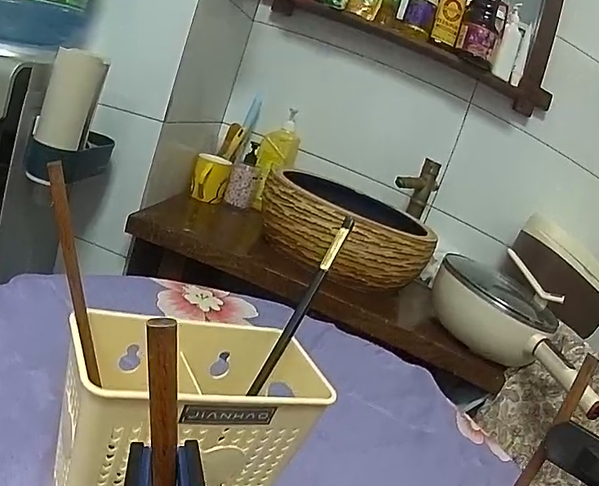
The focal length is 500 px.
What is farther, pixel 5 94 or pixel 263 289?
pixel 263 289

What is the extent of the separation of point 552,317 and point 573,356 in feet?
0.31

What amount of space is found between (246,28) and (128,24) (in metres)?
0.40

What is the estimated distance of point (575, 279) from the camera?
1041 mm

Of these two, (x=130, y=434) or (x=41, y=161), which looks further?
(x=41, y=161)

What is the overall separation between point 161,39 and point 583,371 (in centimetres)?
91.6

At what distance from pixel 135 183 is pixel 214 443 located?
2.675 ft

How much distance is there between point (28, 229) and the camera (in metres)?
0.86

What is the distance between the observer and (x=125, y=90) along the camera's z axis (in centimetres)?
92.6

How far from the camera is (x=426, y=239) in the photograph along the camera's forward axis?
3.238ft

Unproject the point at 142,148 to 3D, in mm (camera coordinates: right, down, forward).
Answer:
(-303, -194, 953)

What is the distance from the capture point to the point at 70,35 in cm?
83.7

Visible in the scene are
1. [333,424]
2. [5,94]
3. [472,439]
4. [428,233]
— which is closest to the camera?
[333,424]

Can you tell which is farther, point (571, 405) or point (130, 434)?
point (130, 434)

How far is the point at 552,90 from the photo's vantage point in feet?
3.93

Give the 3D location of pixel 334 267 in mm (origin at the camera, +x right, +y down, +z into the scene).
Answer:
(65, 44, 941)

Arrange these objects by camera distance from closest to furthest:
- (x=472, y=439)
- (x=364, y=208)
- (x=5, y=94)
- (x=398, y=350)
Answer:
1. (x=472, y=439)
2. (x=5, y=94)
3. (x=398, y=350)
4. (x=364, y=208)

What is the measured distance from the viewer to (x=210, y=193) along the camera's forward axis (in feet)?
3.90

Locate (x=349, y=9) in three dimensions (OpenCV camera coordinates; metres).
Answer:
(0.152, -0.571, 1.136)

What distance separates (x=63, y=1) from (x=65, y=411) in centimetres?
77.3

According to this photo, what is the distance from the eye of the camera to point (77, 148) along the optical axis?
766 millimetres

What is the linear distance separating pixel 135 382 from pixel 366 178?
3.594 ft

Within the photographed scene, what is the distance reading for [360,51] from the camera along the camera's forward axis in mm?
1244
